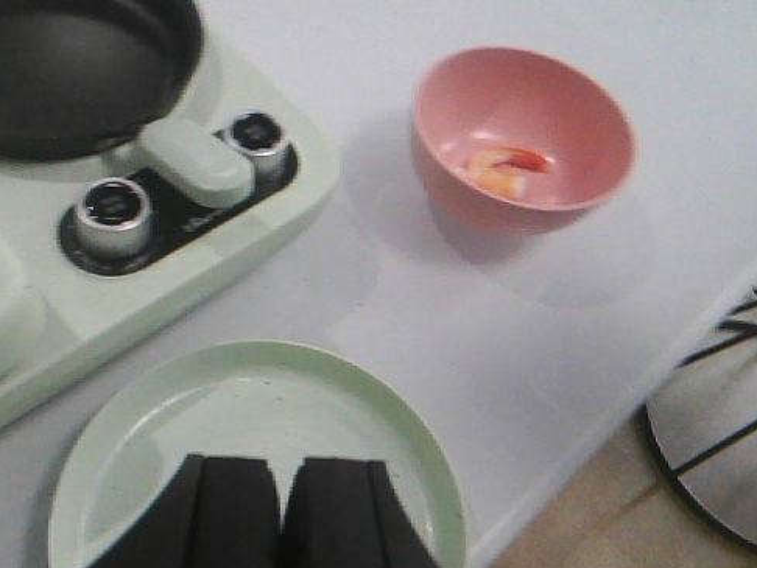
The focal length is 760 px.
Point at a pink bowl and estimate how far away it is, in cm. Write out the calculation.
Location: (491, 97)
Opposite edges: (413, 141), (633, 141)
Apparent span = 633 - 413 = 220 px
Physical span ≈ 13.5 cm
Depth = focal length * physical span / apparent span = 760 * 13.5 / 220 = 46.6 cm
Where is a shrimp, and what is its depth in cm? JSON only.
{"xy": [491, 167], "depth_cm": 49.4}
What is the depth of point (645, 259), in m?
0.487
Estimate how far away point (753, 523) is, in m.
1.312
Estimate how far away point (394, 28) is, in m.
0.577
